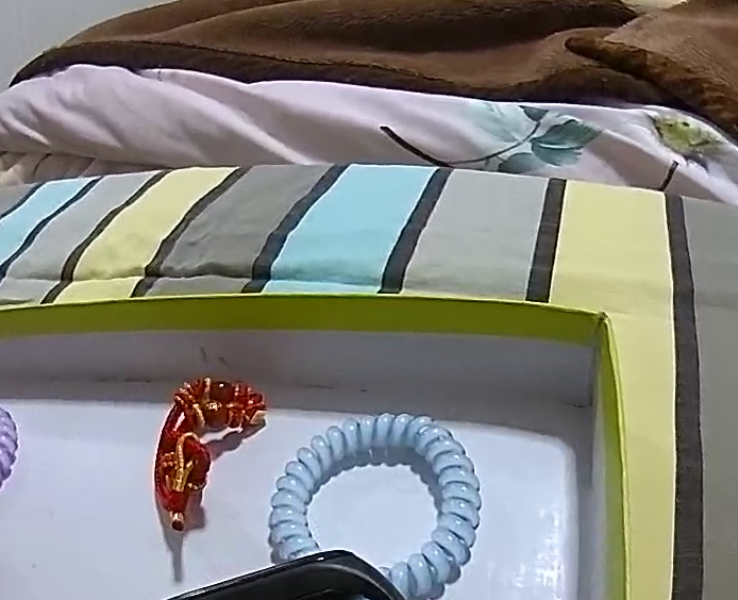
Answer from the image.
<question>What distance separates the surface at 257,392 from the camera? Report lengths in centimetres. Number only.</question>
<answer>20</answer>
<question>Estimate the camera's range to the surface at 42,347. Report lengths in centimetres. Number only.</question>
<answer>21</answer>
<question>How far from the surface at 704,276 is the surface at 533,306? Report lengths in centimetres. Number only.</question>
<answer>10</answer>
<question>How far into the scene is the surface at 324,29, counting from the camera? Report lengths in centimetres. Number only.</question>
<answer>62</answer>
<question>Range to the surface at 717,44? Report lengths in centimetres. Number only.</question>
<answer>46</answer>
